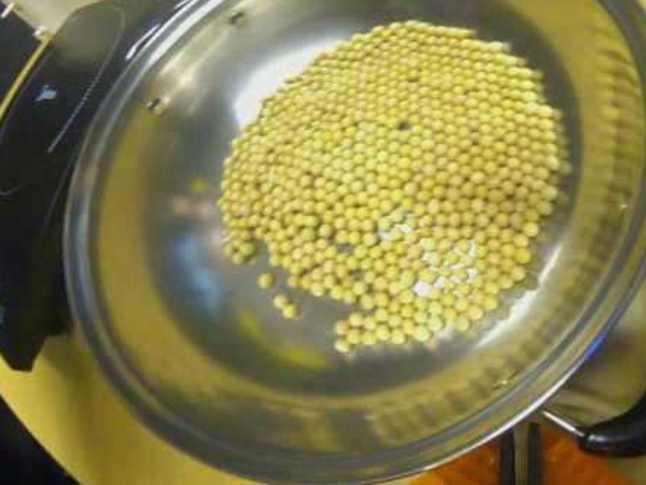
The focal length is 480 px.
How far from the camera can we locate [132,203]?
0.838 feet

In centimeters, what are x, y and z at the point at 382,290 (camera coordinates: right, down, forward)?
(2.4, 2.2, 19.1)

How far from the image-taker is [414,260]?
0.187 m

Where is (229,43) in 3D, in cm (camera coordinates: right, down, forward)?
(-6.5, -12.7, 25.4)

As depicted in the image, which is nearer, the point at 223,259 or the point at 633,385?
the point at 633,385

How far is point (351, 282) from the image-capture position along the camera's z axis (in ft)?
0.656

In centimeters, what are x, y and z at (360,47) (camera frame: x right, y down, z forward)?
(1.3, -11.8, 23.8)

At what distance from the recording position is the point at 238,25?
0.819ft

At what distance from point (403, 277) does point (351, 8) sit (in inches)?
6.73

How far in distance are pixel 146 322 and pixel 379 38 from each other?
20.0 centimetres

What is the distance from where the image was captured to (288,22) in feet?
0.813

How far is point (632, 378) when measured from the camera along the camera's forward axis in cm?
14.4

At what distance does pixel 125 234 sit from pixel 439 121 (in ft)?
0.588

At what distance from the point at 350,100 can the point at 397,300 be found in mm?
117

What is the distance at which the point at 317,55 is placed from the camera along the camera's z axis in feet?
0.820

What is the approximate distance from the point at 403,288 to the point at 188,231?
128 mm

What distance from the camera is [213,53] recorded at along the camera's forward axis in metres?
0.257

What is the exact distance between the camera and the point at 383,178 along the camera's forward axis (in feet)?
0.677

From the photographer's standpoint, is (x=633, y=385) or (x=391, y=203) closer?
(x=633, y=385)

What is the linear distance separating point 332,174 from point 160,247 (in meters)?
0.106
